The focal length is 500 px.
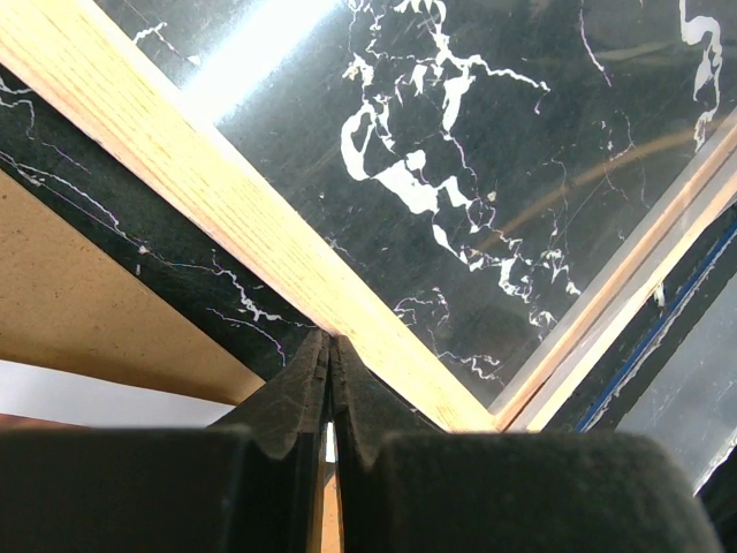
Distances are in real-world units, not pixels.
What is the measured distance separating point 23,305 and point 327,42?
0.10 meters

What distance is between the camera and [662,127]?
9.66 inches

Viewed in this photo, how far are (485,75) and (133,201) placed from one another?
118 mm

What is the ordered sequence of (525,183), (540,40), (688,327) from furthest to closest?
(688,327)
(525,183)
(540,40)

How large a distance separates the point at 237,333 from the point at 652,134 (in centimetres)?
21.4

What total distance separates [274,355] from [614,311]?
188 mm

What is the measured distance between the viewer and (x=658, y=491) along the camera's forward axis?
0.105 feet

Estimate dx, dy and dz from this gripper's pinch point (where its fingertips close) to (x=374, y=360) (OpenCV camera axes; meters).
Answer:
(0.014, 0.008, 0.013)

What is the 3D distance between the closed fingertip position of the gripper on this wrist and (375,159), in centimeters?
5.7

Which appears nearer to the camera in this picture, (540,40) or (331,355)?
(331,355)

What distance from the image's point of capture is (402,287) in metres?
0.18

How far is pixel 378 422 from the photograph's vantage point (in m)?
0.08

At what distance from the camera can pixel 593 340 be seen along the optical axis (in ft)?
0.85

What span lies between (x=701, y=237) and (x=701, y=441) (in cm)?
36.7

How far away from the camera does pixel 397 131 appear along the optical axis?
6.09 inches

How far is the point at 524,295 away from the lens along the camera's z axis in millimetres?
234

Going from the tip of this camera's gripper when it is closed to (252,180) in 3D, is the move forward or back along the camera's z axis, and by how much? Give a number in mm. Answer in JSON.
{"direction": "back", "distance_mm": 19}

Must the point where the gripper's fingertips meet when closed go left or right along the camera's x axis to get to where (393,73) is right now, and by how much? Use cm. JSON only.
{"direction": "right", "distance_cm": 1.9}

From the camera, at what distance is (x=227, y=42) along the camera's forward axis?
115 mm

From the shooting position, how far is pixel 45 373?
11.4 centimetres

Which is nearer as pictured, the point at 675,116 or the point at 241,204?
the point at 241,204

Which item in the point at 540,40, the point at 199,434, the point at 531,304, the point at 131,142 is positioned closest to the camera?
the point at 199,434

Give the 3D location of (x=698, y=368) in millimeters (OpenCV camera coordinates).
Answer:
(285, 80, 446)

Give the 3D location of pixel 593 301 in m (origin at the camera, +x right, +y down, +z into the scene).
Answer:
(0.116, 0.013, 0.264)

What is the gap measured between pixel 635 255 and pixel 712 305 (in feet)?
0.60

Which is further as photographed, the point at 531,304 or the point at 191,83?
the point at 531,304

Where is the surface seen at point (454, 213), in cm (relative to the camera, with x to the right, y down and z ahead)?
(3.1, -2.3, 18.4)
